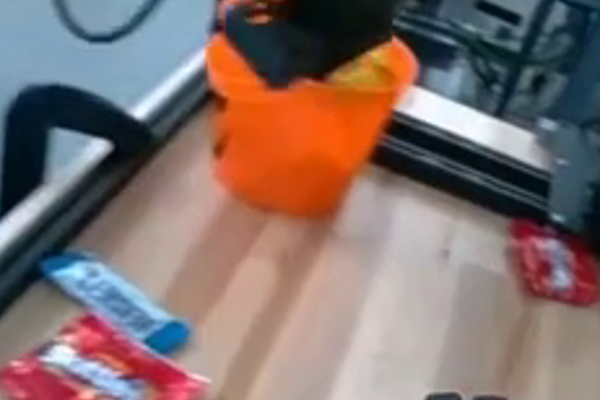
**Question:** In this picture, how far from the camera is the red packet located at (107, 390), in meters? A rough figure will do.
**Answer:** 0.43m, roughly.

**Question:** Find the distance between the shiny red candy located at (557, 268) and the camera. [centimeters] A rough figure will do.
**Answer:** 67cm from the camera.

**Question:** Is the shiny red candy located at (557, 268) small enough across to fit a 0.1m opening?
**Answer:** Yes

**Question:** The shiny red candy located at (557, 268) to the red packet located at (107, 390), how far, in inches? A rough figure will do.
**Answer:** About 15in, straight-line.

